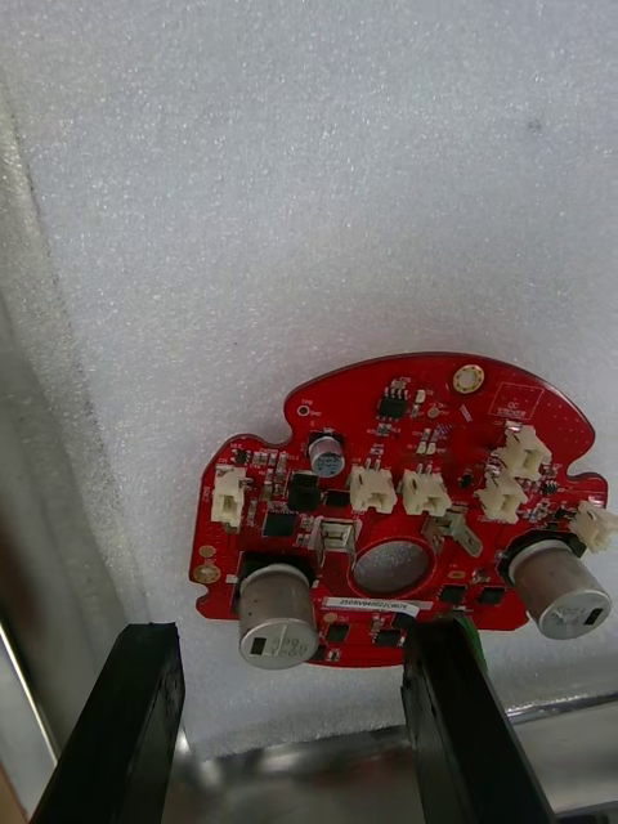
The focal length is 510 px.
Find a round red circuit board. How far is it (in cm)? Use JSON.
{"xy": [460, 430], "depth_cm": 9.9}
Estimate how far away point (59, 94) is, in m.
0.09
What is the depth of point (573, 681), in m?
0.14
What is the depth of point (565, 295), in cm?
10.7
